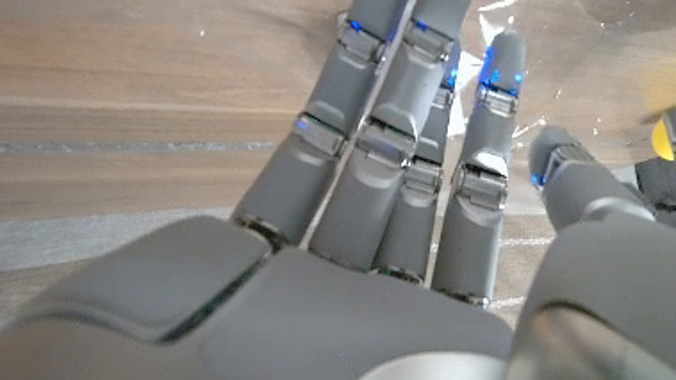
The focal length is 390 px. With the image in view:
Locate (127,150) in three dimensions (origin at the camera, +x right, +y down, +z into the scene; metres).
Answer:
(-0.161, -0.030, 0.358)

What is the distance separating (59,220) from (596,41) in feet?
1.915

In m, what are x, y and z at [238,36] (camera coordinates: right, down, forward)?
(-0.048, -0.072, 0.213)

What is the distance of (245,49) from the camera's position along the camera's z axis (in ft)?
0.736

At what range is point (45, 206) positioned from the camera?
0.485m

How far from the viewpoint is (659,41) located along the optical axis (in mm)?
241

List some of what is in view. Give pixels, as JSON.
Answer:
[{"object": "lemon", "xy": [666, 140]}]

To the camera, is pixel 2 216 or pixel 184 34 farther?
pixel 2 216

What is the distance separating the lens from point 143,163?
39.3 centimetres

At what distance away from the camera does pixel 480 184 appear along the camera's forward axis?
114 millimetres

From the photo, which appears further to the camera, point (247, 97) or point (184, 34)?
point (247, 97)

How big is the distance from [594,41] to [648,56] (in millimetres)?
72

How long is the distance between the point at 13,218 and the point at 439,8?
1.821 feet

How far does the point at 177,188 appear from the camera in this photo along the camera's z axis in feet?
1.572

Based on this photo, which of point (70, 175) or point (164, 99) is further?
point (70, 175)

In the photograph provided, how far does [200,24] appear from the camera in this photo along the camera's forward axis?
201 millimetres

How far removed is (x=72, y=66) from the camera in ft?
0.765

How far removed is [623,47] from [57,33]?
0.329m
